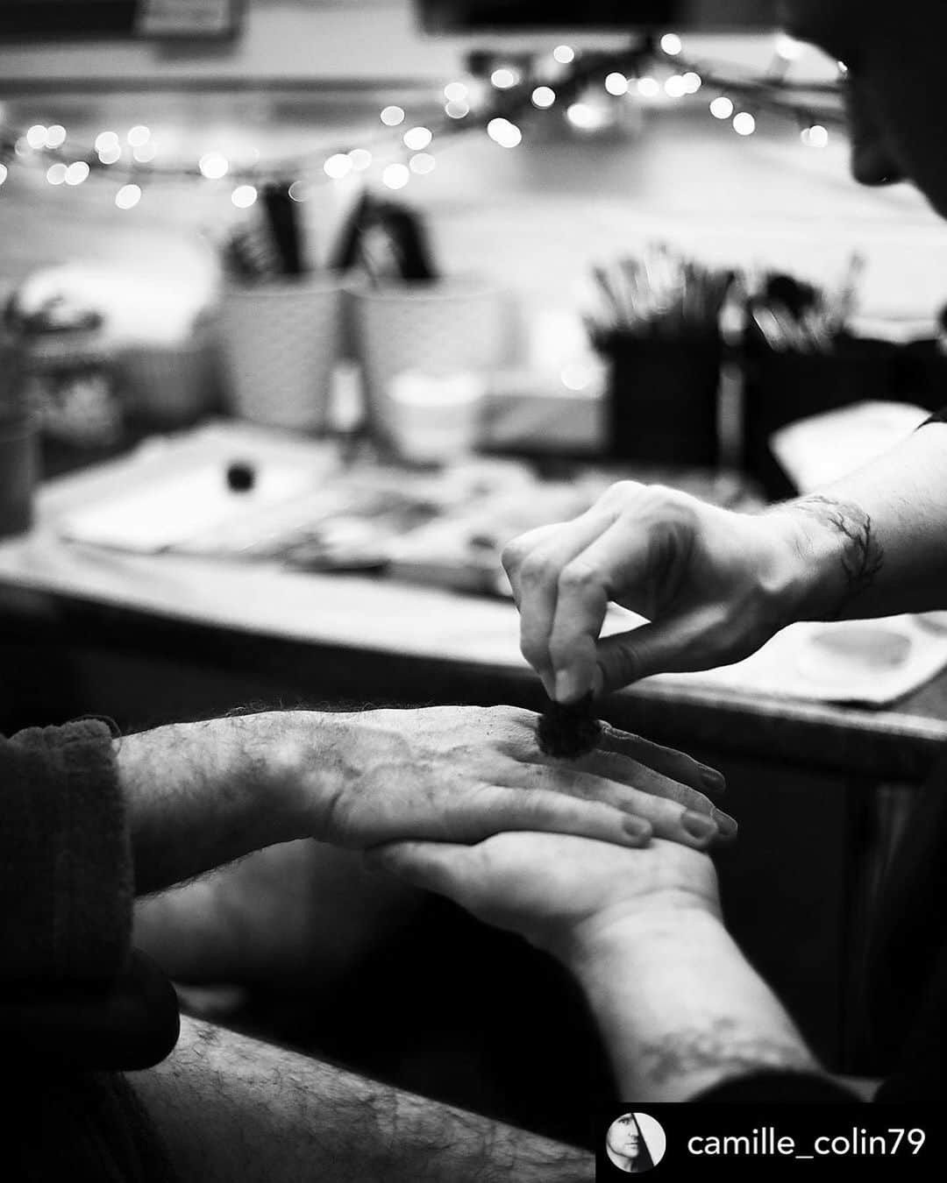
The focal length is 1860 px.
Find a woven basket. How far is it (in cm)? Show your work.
Pixel: (426, 334)
Edges: (359, 357), (509, 304)
Span in pixels = √((509 - 359)² + (357 - 304)²) = 159 px
Real span ≈ 12.0 cm
Depth = focal length × real span / span in pixels = 1860 × 12.0 / 159 = 140.4 cm
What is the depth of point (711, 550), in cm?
82.1
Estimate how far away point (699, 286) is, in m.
1.265
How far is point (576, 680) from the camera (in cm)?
77.2
